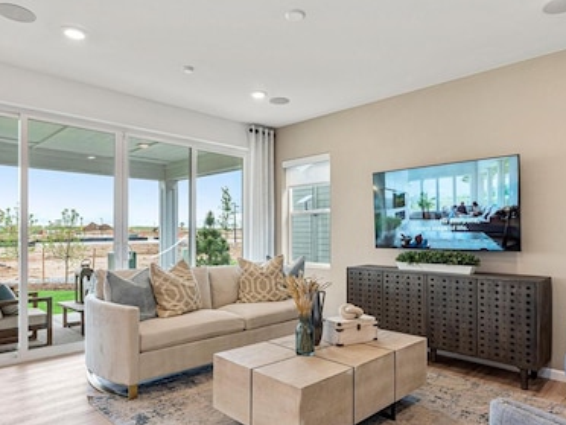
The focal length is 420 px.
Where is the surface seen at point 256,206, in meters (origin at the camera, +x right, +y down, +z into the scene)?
(-0.34, -0.07, 5.73)

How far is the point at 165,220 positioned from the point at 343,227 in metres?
2.12

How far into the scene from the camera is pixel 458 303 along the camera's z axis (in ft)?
11.4

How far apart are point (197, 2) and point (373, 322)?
2.40 metres

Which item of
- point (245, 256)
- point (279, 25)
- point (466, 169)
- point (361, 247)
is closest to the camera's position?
point (279, 25)

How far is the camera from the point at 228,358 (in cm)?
250

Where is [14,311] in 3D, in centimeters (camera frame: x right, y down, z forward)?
(-248, 93, 398)

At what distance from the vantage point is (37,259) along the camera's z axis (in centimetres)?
414

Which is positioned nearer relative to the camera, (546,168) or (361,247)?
(546,168)

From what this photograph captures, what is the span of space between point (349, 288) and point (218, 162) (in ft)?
8.00

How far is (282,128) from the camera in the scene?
19.6ft

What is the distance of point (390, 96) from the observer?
15.1 ft

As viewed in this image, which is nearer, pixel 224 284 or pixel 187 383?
pixel 187 383

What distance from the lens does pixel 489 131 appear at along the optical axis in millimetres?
3783

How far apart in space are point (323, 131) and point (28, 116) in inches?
124

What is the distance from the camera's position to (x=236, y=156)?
581 centimetres

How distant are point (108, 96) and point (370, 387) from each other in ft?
12.6

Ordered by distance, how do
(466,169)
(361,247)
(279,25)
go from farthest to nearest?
1. (361,247)
2. (466,169)
3. (279,25)

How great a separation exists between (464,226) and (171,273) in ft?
9.05

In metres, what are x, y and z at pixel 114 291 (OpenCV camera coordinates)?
(-1.35, 0.65, 3.45)

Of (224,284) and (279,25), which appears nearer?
(279,25)

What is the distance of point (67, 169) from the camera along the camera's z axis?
4.42 meters

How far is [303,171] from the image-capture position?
5.69 meters
